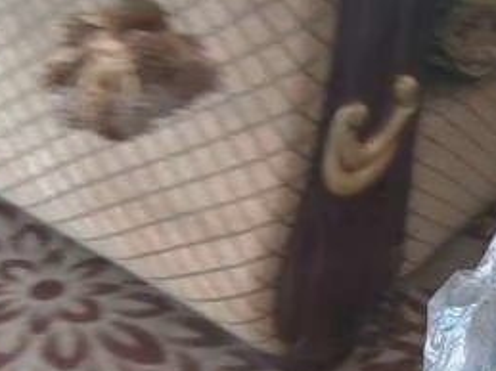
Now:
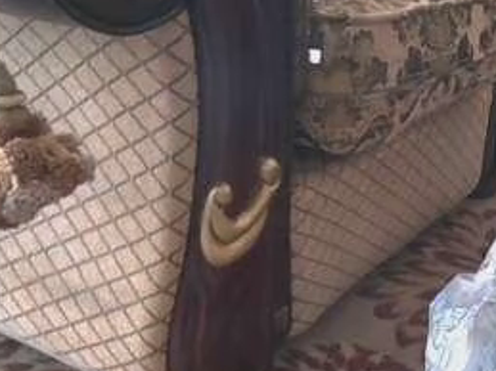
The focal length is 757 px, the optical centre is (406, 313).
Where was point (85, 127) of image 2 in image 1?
[204, 25]
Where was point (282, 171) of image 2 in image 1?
[418, 92]
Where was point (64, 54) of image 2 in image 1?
out of view
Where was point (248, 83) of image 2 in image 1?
out of view
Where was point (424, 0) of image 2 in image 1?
out of view
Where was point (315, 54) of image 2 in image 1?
out of view
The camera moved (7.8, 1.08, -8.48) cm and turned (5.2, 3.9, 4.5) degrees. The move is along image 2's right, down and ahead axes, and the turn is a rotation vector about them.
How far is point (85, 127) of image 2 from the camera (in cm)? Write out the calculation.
Match in image 1: (204, 25)
Lens distortion: small
Without the rotation = (204, 25) rotated by (-5.2, -3.9, -4.5) degrees = (135, 114)
Disparity in x = 135 − 85 = 50 px
Pixels from centre = 135 − 406 = -271 px
Depth = (focal length × move right − pixels from centre × move ahead) / disparity = (757 × 7.8 − (-271) × (-8.48)) / 50 = (5904.6 − 2298.08) / 50 = 3606.52 / 50 = 72.1 cm
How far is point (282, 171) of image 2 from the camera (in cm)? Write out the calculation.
Match in image 1: (418, 92)
Lens distortion: small
Without the rotation = (418, 92) rotated by (-5.2, -3.9, -4.5) degrees = (352, 166)
Disparity in x = 352 − 282 = 70 px
Pixels from centre = 352 − 406 = -54 px
Depth = (focal length × move right − pixels from centre × move ahead) / disparity = (757 × 7.8 − (-54) × (-8.48)) / 70 = (5904.6 − 457.92) / 70 = 5446.68 / 70 = 77.8 cm
